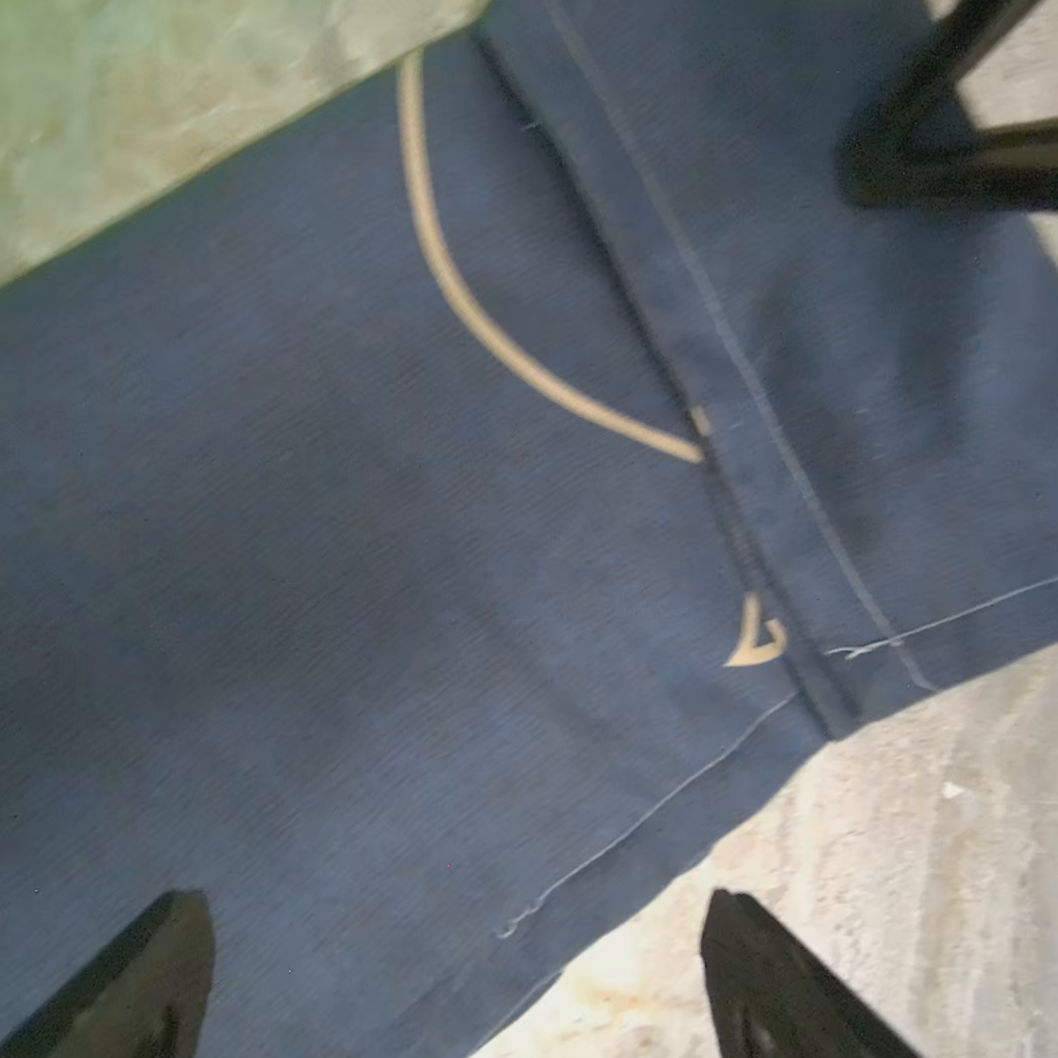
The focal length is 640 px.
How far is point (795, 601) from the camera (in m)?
0.19
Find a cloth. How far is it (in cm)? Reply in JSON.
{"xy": [348, 565], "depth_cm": 17.1}
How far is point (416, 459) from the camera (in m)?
0.17
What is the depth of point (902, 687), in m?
0.19
